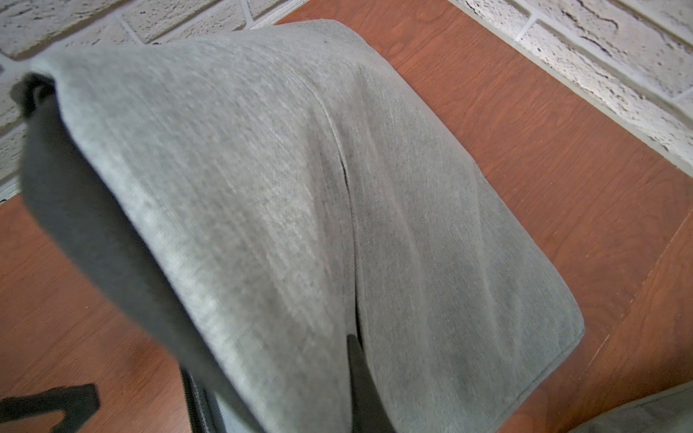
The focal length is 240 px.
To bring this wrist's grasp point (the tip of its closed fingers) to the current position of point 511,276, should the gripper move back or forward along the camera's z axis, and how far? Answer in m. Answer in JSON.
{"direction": "forward", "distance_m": 0.140}

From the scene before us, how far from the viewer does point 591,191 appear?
26.9cm

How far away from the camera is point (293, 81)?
107 mm

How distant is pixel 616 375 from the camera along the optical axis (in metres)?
0.217

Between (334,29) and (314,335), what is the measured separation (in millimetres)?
343

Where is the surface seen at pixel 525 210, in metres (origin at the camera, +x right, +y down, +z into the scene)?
(0.199, -0.005, 0.259)

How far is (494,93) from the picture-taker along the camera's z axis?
0.308 m

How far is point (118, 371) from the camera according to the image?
227 mm

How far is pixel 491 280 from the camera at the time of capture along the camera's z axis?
0.233 meters

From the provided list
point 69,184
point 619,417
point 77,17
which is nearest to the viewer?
point 69,184

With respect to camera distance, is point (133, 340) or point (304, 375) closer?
point (304, 375)

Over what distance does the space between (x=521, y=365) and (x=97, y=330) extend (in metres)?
0.401

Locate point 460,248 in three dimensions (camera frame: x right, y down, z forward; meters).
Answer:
(0.116, 0.030, 0.233)

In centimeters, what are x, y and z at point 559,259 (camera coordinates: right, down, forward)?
(22.1, 4.2, 24.4)

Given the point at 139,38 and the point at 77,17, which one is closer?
the point at 77,17

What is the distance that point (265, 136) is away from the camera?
3.20 inches

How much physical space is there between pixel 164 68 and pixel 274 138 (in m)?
0.038

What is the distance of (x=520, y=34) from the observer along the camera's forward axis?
31.9cm

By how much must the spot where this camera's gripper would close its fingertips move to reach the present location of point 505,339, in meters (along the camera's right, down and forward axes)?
(0.149, 0.054, 0.124)

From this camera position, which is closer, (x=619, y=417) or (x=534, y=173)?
(x=619, y=417)

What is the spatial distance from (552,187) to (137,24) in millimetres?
529

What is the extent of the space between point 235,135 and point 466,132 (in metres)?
0.291

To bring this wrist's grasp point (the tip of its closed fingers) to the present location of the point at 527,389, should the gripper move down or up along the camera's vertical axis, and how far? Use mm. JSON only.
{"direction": "down", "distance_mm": 91}

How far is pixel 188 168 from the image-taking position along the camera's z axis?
2.52 inches

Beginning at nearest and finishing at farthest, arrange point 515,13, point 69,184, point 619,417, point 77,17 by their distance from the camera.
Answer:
1. point 69,184
2. point 619,417
3. point 77,17
4. point 515,13

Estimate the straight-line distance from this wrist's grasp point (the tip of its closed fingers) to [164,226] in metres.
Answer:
0.074

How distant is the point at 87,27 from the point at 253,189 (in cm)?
38.3
